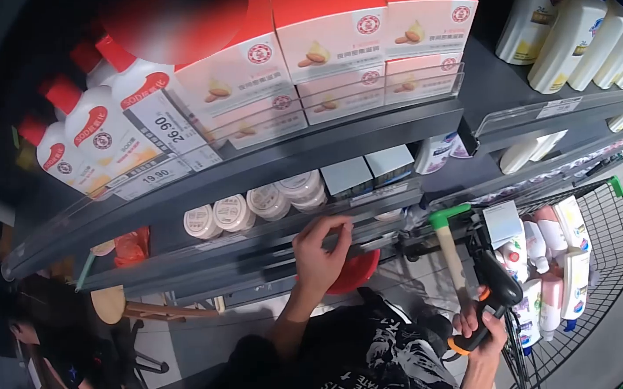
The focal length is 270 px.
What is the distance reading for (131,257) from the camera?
0.466 meters

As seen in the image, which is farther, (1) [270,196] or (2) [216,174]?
(1) [270,196]

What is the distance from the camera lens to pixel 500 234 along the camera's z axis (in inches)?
16.63

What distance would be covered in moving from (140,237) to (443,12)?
62.6 cm

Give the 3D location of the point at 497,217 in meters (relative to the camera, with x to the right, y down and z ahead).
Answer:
(0.347, 0.044, 0.421)

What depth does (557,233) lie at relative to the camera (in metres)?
0.532

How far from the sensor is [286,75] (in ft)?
0.557

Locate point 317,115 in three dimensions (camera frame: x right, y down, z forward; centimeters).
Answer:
(0.4, -6.5, 21.9)

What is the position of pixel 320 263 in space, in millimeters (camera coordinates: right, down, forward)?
(10, 92, 352)

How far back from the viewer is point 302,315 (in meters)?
0.365

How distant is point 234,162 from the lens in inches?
9.47

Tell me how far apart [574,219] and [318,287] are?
2.544 ft

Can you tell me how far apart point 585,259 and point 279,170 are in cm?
81.6

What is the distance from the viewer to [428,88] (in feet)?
0.684

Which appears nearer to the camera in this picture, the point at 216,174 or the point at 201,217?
the point at 216,174

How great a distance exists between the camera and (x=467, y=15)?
0.134 metres

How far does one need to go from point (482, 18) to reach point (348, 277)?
107.5cm

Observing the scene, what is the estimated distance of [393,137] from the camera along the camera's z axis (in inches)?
9.03

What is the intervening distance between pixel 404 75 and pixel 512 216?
1.326ft

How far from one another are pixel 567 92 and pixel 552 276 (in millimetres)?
558
